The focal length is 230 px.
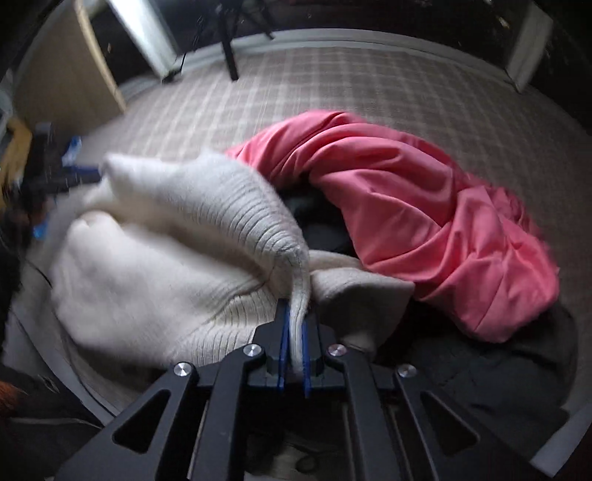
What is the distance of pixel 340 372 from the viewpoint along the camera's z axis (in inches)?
2.70

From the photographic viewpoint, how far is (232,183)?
0.358ft

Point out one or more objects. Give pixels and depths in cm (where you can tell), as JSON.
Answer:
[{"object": "dark garment", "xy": [500, 370]}, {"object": "crumpled coral-pink garment", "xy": [426, 222], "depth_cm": 12.9}, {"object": "cream ribbed knit sweater", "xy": [178, 259], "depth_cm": 13.7}]

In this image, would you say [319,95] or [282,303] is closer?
[282,303]

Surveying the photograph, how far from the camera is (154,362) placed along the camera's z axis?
119mm

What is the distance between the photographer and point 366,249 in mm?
139

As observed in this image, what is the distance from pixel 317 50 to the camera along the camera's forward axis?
0.27 metres

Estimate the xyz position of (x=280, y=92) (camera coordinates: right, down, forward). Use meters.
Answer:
(-0.020, -0.196, 0.242)

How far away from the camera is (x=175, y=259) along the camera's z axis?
0.14 metres

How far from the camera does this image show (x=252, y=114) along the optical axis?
0.775 feet

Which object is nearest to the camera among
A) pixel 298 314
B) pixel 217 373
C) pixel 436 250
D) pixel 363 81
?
pixel 217 373

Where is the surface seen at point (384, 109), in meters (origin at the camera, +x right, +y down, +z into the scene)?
(0.099, -0.155, 0.210)

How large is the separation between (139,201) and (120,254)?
0.148 feet

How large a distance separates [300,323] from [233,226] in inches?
2.13

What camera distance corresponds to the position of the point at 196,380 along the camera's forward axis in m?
0.06

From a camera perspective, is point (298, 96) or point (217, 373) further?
point (298, 96)

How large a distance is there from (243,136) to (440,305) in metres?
0.24

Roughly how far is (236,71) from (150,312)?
1.165 ft
